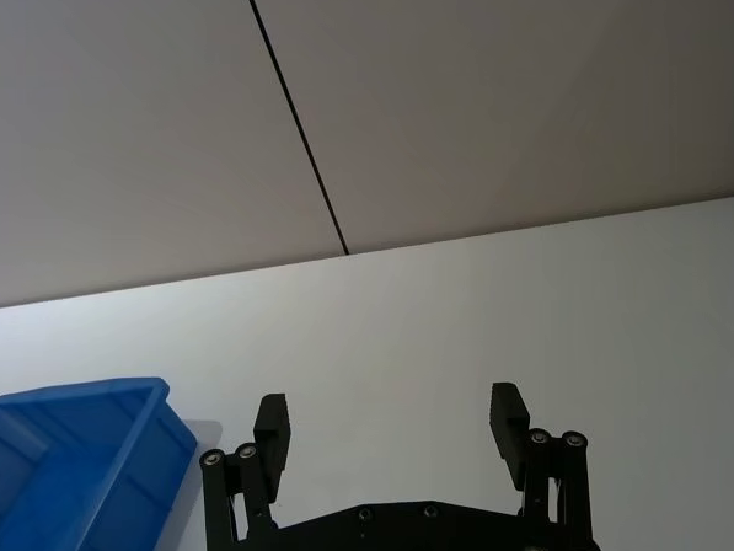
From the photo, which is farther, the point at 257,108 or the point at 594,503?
the point at 257,108

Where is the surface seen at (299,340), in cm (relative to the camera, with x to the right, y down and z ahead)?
(-6.7, 6.4, 48.2)

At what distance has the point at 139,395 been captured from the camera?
1.259ft

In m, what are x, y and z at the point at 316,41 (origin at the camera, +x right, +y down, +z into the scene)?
(-0.045, -0.209, 0.433)

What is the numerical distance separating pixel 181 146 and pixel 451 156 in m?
0.287

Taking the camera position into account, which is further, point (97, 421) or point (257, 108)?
point (257, 108)

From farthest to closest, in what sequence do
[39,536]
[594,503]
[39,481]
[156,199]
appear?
[156,199] > [39,481] > [39,536] > [594,503]

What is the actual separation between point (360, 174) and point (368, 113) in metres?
0.066

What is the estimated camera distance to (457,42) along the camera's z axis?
417 mm

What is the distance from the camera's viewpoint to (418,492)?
0.326m

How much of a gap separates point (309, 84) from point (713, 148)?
382mm

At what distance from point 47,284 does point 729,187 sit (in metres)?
0.847

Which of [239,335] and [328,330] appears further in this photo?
[239,335]

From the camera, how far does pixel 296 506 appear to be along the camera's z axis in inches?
13.55

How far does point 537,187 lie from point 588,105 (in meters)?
0.091

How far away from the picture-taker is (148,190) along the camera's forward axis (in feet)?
1.849

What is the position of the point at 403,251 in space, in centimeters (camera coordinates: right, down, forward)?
(4.2, -2.7, 54.9)

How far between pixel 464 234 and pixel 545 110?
15.7 centimetres

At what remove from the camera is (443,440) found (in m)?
0.351

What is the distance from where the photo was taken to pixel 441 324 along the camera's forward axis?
443 mm

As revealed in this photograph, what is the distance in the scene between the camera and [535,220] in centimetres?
51.9

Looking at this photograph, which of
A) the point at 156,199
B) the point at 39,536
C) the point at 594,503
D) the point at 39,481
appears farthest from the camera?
the point at 156,199

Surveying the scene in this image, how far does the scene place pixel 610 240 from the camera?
46.4 cm
